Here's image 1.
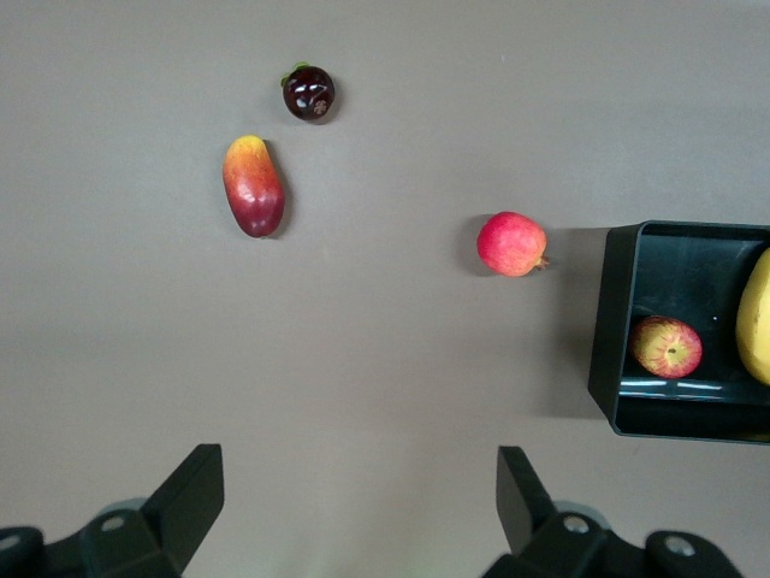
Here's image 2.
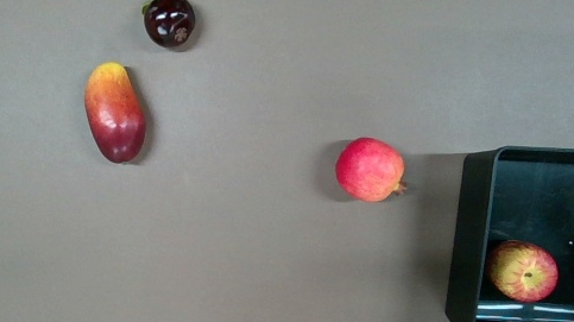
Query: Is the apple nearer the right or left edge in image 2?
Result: Right.
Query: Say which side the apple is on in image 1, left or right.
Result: Right.
